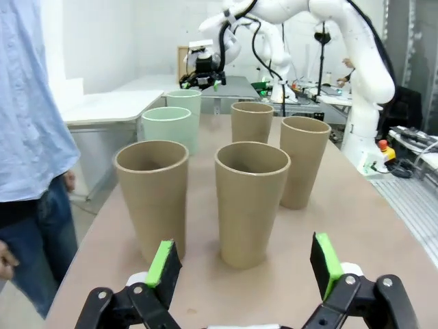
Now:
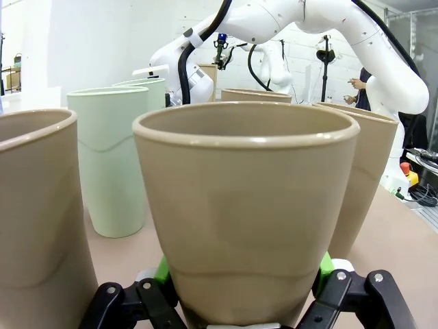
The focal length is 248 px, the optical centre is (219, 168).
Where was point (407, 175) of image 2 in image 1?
[384, 150]
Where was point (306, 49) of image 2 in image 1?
[306, 26]
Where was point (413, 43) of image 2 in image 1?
[411, 21]
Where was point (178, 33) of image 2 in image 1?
[182, 14]
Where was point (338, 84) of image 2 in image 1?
[338, 60]
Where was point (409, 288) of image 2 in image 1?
[345, 225]
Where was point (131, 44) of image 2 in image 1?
[136, 26]
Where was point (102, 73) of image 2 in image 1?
[112, 57]
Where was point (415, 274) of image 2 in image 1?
[352, 218]
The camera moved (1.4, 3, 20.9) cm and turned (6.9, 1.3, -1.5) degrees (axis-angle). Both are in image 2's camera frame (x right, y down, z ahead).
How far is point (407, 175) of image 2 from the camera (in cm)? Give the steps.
Match in image 1: (384, 150)
Lens distortion: too large to triangulate
Depth ≈ 72.4 cm
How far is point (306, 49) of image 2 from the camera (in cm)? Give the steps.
Match in image 1: (306, 26)
Lens distortion: too large to triangulate
Depth ≈ 299.8 cm
